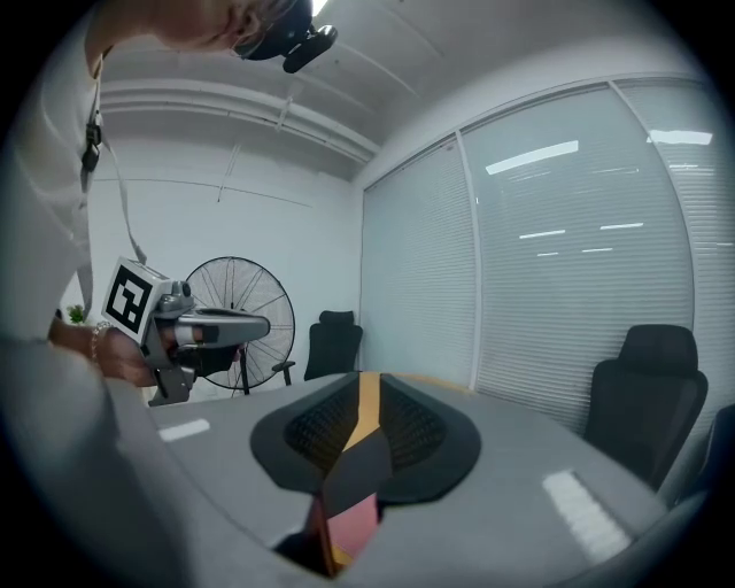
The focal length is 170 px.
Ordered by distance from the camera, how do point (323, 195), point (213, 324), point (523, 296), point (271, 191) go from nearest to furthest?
point (213, 324) < point (523, 296) < point (271, 191) < point (323, 195)

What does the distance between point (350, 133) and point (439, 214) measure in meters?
1.203

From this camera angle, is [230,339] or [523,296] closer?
[230,339]

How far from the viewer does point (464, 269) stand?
907 mm

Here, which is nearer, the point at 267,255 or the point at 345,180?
the point at 267,255

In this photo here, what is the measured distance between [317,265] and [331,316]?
52.6cm

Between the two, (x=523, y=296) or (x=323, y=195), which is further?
(x=323, y=195)

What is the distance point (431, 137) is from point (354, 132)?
0.748m

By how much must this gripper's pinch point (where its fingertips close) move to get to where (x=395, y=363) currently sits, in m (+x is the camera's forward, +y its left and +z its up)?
(1.174, -0.201, -0.522)

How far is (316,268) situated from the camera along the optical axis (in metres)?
1.676

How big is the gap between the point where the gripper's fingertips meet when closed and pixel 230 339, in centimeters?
13.5

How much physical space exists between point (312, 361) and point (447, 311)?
4.090 ft

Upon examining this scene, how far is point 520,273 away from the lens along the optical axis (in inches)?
26.19

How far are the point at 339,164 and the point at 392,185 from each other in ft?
3.090

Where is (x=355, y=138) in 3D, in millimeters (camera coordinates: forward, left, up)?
(1357, 148, 1468)

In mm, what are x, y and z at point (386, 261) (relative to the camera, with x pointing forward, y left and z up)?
(1429, -132, 239)

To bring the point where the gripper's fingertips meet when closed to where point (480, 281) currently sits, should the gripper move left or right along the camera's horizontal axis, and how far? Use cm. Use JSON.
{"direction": "right", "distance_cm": 58.3}

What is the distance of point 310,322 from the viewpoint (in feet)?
5.422

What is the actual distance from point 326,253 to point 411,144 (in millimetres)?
1299

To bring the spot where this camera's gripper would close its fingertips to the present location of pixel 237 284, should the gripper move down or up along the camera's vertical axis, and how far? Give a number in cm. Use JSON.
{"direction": "up", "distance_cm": 8.5}

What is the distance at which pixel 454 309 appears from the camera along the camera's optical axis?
945mm

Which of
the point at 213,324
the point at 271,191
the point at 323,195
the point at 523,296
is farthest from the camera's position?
the point at 323,195

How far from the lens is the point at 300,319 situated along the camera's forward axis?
1594 millimetres

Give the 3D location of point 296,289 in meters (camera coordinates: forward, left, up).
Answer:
(1.570, 0.702, -0.001)

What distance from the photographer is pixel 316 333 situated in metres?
1.610

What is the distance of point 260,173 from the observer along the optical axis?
132.7cm

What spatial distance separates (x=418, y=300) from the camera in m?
1.153
